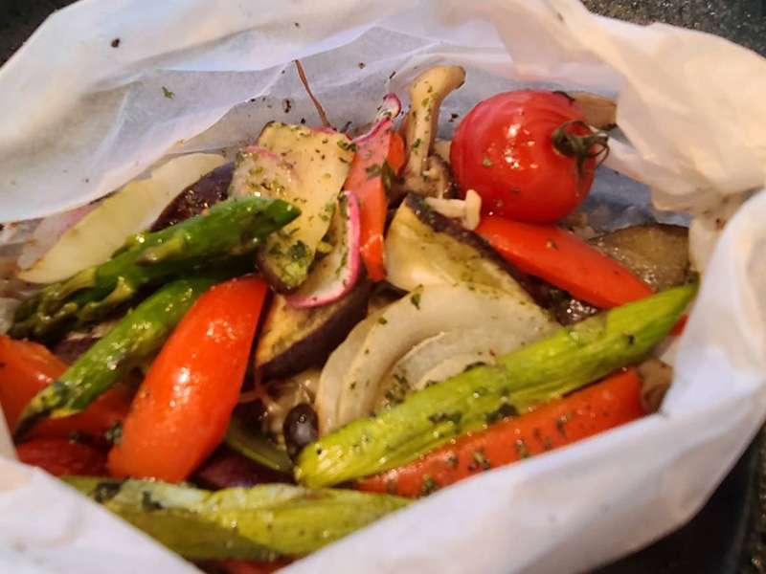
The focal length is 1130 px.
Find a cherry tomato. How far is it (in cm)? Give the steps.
Position in the image: (527, 155)
Edges: (452, 145), (596, 163)
Apparent size = sqrt((596 - 452)**2 + (163 - 145)**2) = 145 px
Actual size ~ 3.0 cm
Distance = focal length * actual size / apparent size = 1130 * 3.0 / 145 = 23.4 cm
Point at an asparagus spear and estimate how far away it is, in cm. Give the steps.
Position in the image: (493, 391)
Edges: (298, 477), (694, 291)
Apparent size = sqrt((694 - 298)**2 + (477 - 291)**2) = 438 px
Actual size ~ 8.3 cm
Distance = focal length * actual size / apparent size = 1130 * 8.3 / 438 = 21.4 cm
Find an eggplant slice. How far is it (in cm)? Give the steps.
Position in the image: (443, 253)
Edges: (388, 231), (535, 291)
Apparent size = sqrt((535 - 388)**2 + (291 - 231)**2) = 159 px
Actual size ~ 3.3 cm
Distance = focal length * actual size / apparent size = 1130 * 3.3 / 159 = 23.5 cm
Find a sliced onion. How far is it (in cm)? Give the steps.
Position in the image: (409, 331)
Edges: (319, 386), (520, 297)
Apparent size = sqrt((520 - 319)**2 + (386 - 297)**2) = 220 px
Actual size ~ 4.4 cm
Distance = focal length * actual size / apparent size = 1130 * 4.4 / 220 = 22.6 cm
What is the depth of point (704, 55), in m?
0.221
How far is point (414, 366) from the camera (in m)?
0.225
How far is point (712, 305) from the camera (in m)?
0.194
